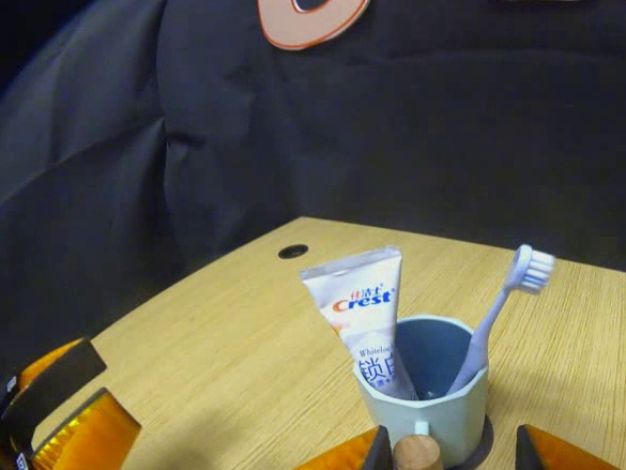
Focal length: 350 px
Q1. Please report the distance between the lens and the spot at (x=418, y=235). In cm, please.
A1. about 52.9 centimetres

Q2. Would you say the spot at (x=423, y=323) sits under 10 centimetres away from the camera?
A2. no

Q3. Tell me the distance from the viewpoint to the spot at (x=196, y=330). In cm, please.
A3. about 43.3 centimetres

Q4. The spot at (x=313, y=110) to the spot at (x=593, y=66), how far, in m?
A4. about 0.418 metres

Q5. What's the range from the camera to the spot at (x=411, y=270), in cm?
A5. about 44.0 centimetres

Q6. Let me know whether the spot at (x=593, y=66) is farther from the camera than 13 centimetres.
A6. yes

